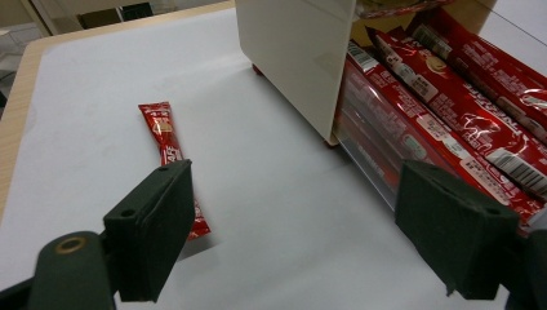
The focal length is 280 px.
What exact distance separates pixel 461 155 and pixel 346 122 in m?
0.064

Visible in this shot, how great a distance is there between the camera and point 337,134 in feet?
0.615

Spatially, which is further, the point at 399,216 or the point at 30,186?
the point at 30,186

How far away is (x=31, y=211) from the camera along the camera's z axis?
18.8 centimetres

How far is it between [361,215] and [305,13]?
0.420ft

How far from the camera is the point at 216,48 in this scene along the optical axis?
33.4 cm

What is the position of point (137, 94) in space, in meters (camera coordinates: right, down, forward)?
(-0.134, -0.059, 0.274)

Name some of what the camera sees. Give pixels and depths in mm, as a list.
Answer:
- full drawer [368,155]: 167 mm
- loose packet [165,136]: 211 mm

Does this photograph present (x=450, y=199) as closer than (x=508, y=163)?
Yes

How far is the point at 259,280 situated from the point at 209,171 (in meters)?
0.087

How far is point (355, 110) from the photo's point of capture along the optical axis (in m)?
0.162

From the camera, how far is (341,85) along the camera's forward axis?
6.53 inches

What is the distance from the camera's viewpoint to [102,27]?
0.413 m

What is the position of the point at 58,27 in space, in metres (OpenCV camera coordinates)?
(-1.025, -0.608, 1.324)

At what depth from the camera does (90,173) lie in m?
0.209

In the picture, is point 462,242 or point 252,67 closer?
point 462,242

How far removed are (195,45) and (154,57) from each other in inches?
1.97

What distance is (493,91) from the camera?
0.170 m
